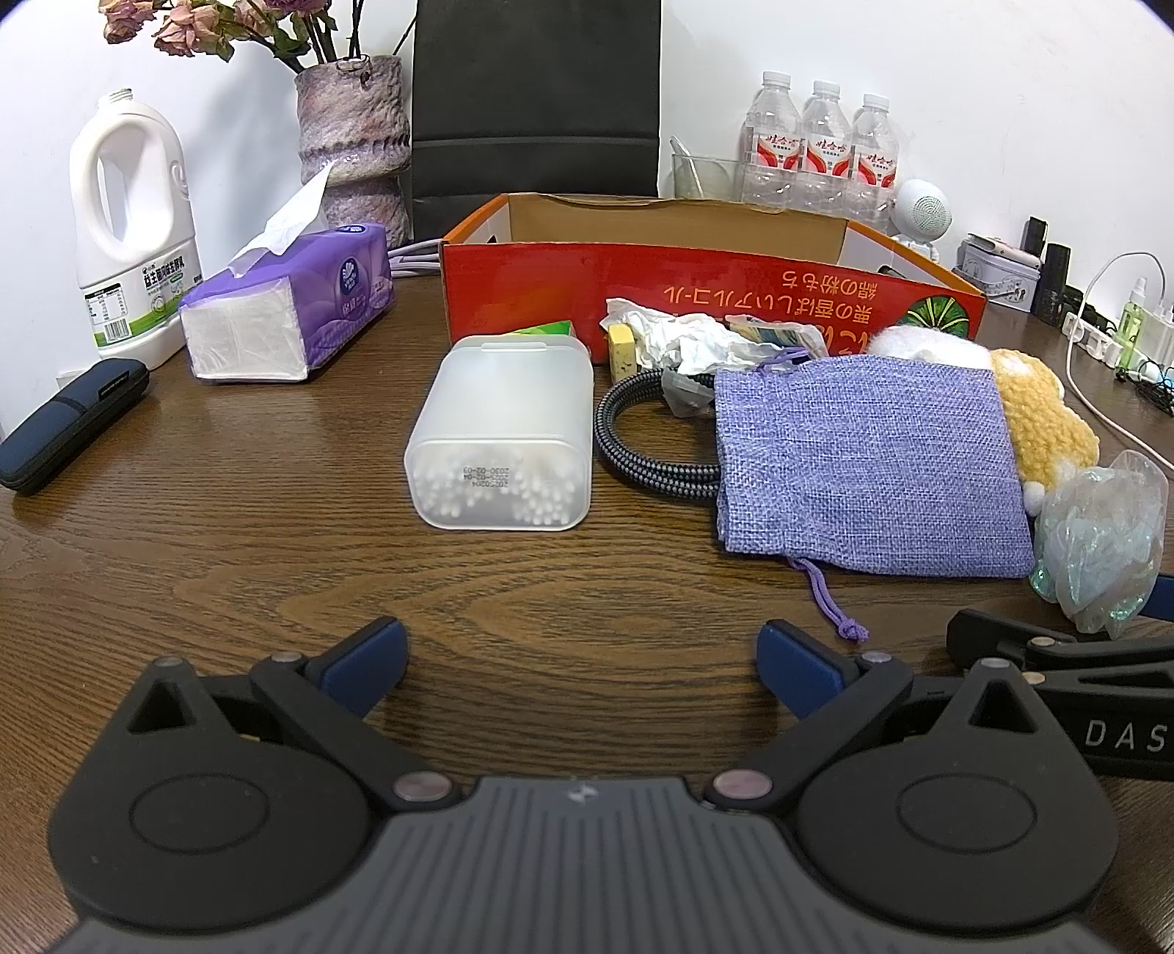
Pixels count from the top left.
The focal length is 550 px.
When you look at this photo, can you tell me which of the two, the purple tissue pack located at <285, 309> or the purple burlap pouch located at <867, 461>, is positioned farther away from the camera that took it?
[A] the purple burlap pouch
[B] the purple tissue pack

B

What gripper opening do I need for the translucent cotton-swab box located at <501, 434>?
[A] 0.043 metres
[B] 0.062 metres

B

Which is closest to the camera between the translucent cotton-swab box located at <501, 434> and the red cardboard box located at <706, 294>?
[A] the translucent cotton-swab box
[B] the red cardboard box

A

